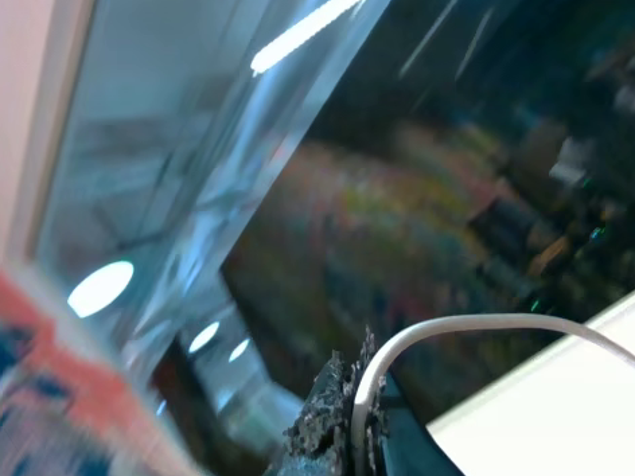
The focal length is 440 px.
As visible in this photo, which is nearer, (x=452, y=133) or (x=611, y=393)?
(x=611, y=393)

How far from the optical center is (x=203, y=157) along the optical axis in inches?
69.29

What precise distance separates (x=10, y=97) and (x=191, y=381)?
813 millimetres

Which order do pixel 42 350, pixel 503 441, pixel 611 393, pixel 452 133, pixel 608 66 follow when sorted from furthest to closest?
pixel 452 133 → pixel 608 66 → pixel 42 350 → pixel 503 441 → pixel 611 393

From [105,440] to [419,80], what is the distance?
1492mm

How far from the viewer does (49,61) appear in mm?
1061

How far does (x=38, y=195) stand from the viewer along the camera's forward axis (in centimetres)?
119.9

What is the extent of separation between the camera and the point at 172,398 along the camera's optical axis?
1.085m

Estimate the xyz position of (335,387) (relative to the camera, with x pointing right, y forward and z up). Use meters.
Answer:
(0.003, 0.078, -0.027)

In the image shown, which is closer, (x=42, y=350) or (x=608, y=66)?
(x=42, y=350)

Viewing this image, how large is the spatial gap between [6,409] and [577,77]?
1801 millimetres

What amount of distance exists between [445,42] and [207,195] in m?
1.123

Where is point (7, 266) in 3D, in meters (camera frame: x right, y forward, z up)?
(-0.791, 1.155, -0.074)

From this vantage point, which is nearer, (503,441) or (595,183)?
(503,441)

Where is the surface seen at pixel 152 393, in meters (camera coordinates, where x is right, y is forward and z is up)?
(-0.412, 1.121, -0.391)

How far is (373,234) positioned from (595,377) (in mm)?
1258

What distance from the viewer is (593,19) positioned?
1.326m

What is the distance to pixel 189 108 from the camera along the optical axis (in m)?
1.519

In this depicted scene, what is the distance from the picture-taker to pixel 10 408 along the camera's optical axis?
96.5cm

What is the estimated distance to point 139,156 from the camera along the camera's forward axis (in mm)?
1586

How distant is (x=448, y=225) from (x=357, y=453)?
1.620 m

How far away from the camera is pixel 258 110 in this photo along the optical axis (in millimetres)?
1698

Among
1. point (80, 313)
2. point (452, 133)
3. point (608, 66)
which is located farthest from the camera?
point (452, 133)
